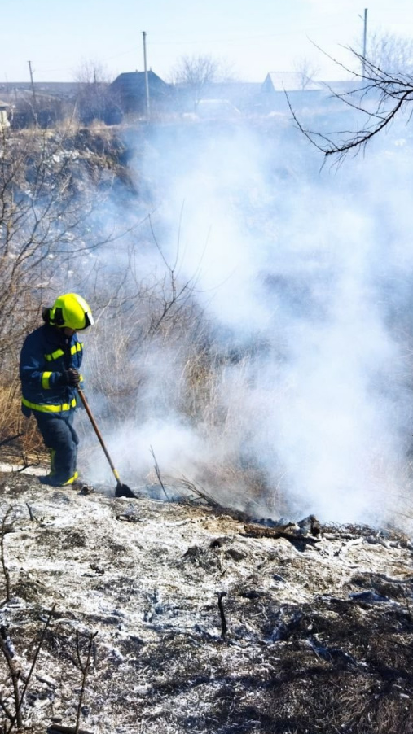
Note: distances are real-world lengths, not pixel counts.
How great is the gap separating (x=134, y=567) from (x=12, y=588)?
2.49 ft

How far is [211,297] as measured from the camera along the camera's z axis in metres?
9.42

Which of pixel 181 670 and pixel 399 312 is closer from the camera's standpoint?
pixel 181 670

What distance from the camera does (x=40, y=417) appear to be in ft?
16.7

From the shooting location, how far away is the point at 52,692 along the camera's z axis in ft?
8.49

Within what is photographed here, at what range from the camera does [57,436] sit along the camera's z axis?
5.09 m

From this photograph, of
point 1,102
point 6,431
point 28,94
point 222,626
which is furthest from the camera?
point 28,94

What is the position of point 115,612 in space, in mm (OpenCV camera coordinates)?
(-486, 1308, 3192)

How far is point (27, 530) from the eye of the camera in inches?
157

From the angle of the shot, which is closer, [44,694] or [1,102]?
[44,694]

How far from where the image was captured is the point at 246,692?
2.73m

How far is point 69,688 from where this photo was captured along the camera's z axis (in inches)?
103

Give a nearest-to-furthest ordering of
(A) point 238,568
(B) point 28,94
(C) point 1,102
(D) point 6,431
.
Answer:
(A) point 238,568, (D) point 6,431, (C) point 1,102, (B) point 28,94

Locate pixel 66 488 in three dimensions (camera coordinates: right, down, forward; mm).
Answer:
(-1166, 1013, 4966)

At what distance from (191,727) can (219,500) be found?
9.52ft

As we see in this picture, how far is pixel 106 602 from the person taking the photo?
3266 millimetres

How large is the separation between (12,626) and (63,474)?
7.63 feet

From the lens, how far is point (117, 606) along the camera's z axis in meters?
3.25

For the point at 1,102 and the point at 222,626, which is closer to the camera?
the point at 222,626

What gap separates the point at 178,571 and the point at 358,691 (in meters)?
1.29

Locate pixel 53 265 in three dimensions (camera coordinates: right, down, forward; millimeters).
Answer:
(-2429, -1609, 9402)

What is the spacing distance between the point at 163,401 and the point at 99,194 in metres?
12.5

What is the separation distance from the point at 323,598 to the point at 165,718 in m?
1.27
